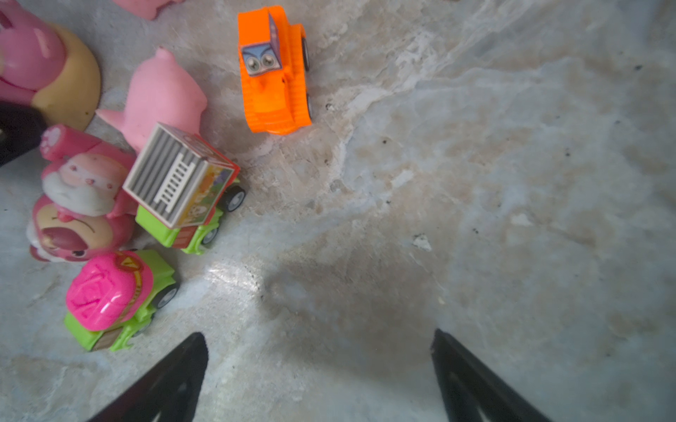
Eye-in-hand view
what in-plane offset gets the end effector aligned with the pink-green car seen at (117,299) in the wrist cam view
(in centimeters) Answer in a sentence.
The planar move that aligns the end effector with the pink-green car seen at (117,299) is 8.3 cm to the left and 1.3 cm up.
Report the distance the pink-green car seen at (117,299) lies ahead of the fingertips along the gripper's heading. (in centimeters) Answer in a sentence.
The pink-green car seen at (117,299) lies ahead of the gripper tips, along the gripper axis, by 1.1 cm.
